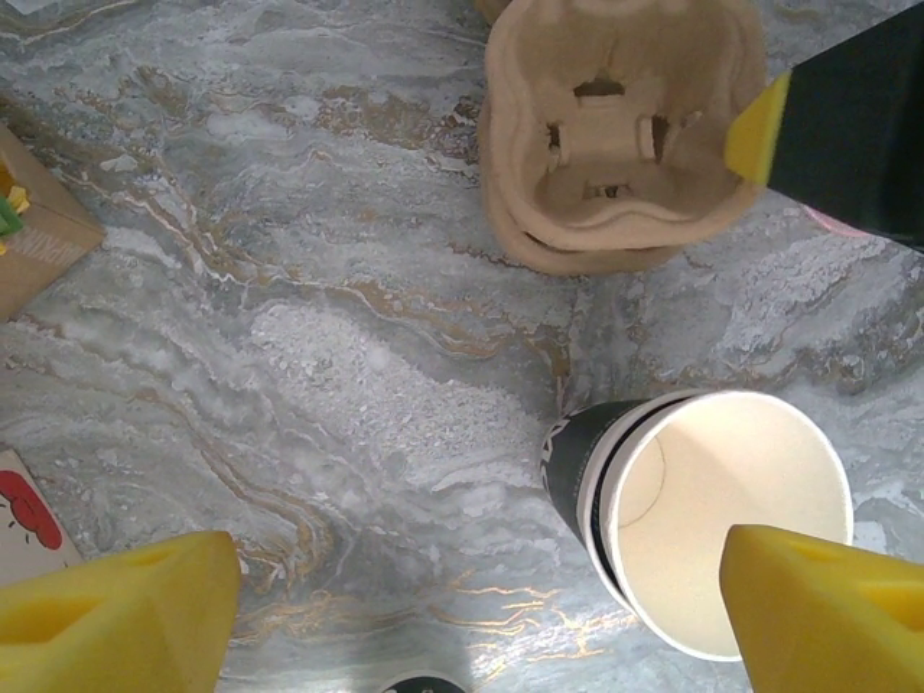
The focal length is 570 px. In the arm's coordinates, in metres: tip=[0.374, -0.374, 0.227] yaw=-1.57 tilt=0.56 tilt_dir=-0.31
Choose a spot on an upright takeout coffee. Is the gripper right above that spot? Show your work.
Upright takeout coffee: at (713, 513)
Going straight down, the gripper lands at: (403, 447)
Offset right in the image ≈ 0.133 m
Offset up in the image ≈ -0.025 m
Image right, in the arm's axes = (cos(yaw), sin(yaw)) = (cos(-1.57), sin(-1.57)) = (0.001, -1.000)
Image up, in the arm's axes = (-sin(yaw), cos(yaw)) = (1.000, 0.001)
Move = offset right × image right + offset up × image up = 0.133 × (0.001, -1.000) + (-0.025) × (1.000, 0.001) = (-0.025, -0.133) m
New position = tip + move = (0.374, -0.374) + (-0.025, -0.133) = (0.349, -0.507) m
Distance to move = √((-0.025)² + (-0.133)²) = 0.135 m
Lined up (within 0.02 m)? 0.135 ≥ 0.02, so no
